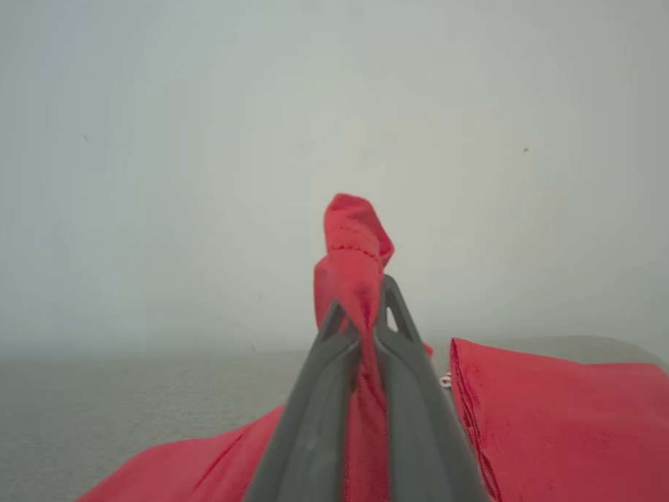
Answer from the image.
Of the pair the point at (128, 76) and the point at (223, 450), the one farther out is the point at (128, 76).
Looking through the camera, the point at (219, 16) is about 44.0 cm away.
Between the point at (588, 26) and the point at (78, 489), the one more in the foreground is the point at (78, 489).
